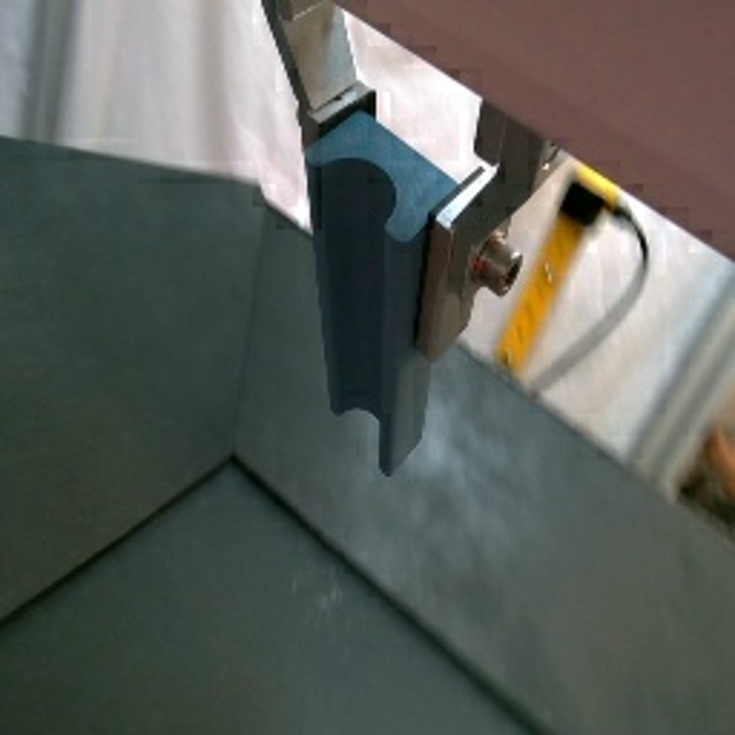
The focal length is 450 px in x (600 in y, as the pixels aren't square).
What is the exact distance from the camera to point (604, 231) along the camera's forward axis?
50.0 centimetres

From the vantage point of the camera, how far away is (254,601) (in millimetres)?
331

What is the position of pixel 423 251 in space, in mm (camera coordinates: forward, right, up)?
(113, 16, 22)

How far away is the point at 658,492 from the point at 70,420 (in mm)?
494

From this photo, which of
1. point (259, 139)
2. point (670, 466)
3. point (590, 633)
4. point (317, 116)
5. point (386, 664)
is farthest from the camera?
point (259, 139)

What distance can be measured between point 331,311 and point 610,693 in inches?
14.49

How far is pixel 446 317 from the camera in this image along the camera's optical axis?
0.12m

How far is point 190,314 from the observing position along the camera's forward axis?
1.291 ft

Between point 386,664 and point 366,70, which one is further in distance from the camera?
point 366,70

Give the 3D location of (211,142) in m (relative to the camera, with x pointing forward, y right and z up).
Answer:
(0.644, -0.213, 0.247)

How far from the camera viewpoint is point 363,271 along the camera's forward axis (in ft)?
0.48

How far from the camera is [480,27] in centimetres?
7.1

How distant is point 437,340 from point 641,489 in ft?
1.30

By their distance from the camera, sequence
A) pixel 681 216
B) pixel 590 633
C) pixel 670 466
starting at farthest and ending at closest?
pixel 670 466
pixel 590 633
pixel 681 216

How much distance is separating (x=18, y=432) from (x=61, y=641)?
9.4 centimetres

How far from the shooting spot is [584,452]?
1.421 ft

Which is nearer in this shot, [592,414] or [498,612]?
[498,612]

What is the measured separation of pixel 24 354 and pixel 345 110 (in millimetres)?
245

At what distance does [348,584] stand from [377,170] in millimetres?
319

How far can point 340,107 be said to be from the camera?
5.01 inches

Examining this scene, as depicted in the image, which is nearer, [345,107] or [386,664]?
[345,107]

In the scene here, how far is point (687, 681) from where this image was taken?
1.211 ft

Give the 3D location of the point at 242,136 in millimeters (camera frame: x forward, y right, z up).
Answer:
(632, -164, 248)
